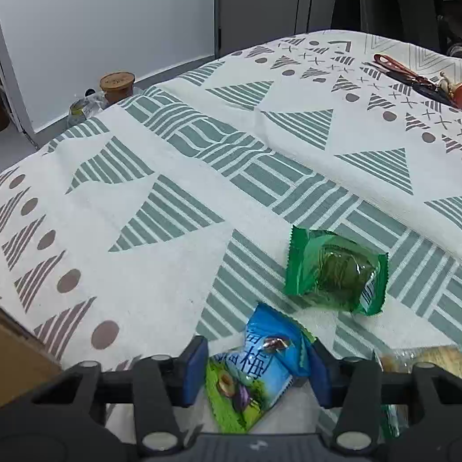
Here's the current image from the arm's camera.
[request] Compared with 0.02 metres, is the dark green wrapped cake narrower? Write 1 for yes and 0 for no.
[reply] 0
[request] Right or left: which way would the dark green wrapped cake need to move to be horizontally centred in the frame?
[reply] left
